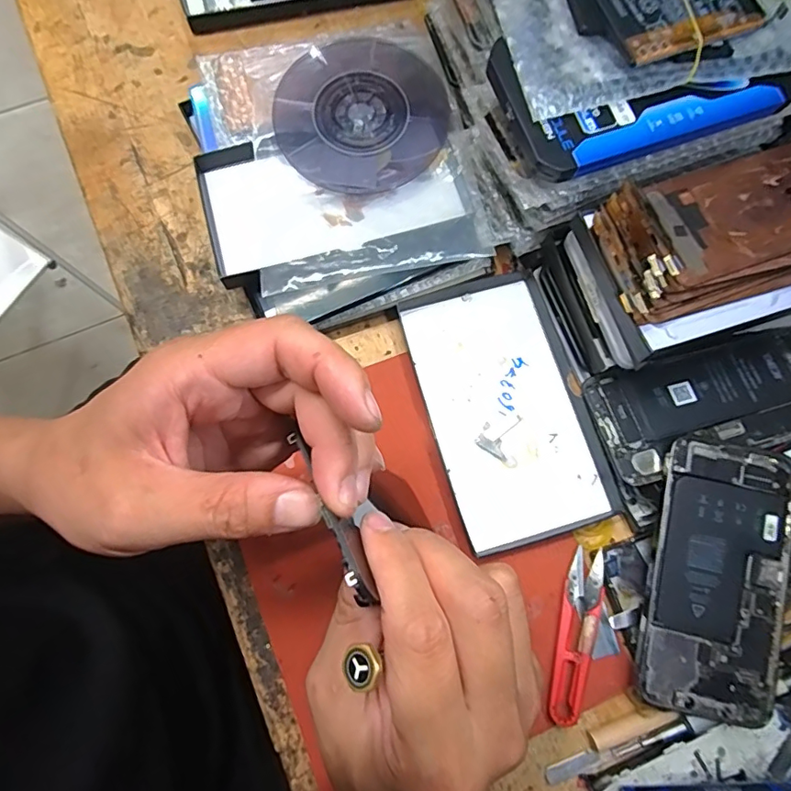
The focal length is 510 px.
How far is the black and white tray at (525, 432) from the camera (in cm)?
35.5
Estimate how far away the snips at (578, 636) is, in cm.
32.0
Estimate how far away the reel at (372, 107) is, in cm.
37.0
